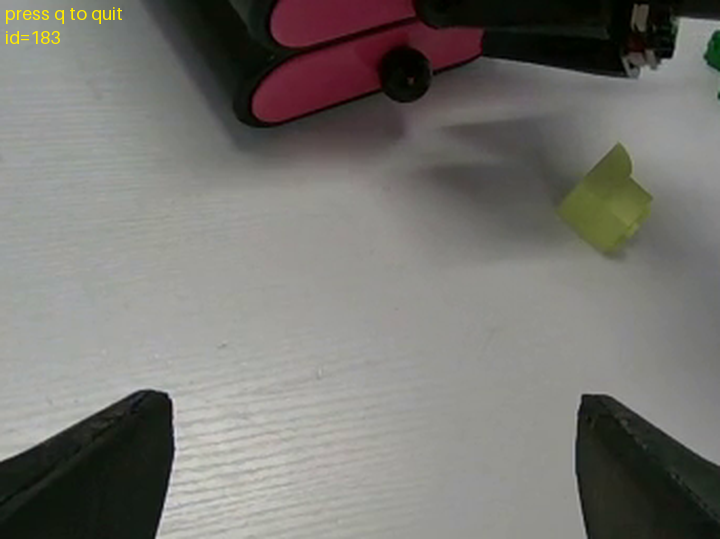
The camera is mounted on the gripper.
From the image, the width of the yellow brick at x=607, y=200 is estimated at 42 millimetres.
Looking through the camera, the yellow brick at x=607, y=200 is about 470 millimetres away.
